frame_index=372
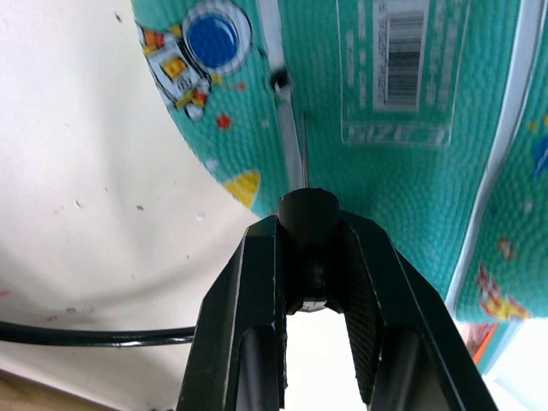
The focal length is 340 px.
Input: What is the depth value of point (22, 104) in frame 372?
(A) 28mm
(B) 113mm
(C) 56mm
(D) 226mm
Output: (B)
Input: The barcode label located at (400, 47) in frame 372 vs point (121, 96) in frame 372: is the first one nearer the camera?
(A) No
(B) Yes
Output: (B)
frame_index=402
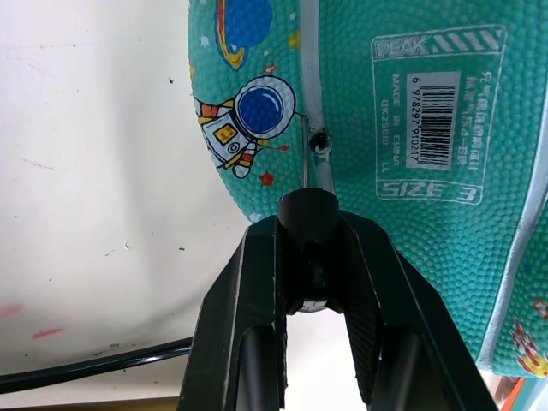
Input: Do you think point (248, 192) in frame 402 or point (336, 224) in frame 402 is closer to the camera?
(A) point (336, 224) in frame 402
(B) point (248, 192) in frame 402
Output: (A)
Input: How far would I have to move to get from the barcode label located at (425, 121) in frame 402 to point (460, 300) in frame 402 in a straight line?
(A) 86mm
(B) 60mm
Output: (B)
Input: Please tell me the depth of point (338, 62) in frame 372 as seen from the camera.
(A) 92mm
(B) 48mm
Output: (A)
